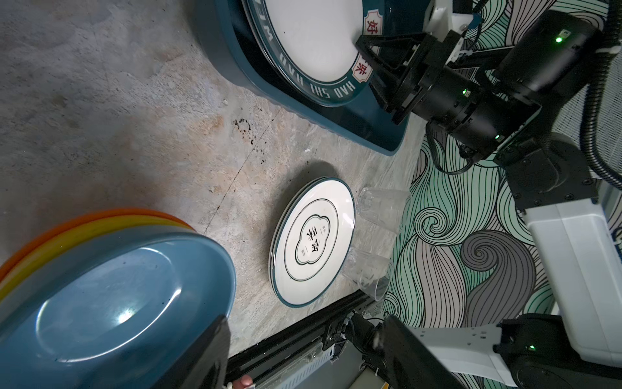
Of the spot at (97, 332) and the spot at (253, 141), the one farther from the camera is the spot at (253, 141).
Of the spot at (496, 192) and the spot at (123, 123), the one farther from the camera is the spot at (496, 192).
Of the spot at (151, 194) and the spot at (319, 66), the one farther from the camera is the spot at (319, 66).
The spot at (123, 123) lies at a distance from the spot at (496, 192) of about 84 cm.
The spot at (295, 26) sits 22 cm from the camera.
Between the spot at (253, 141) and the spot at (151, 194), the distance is 11 cm.
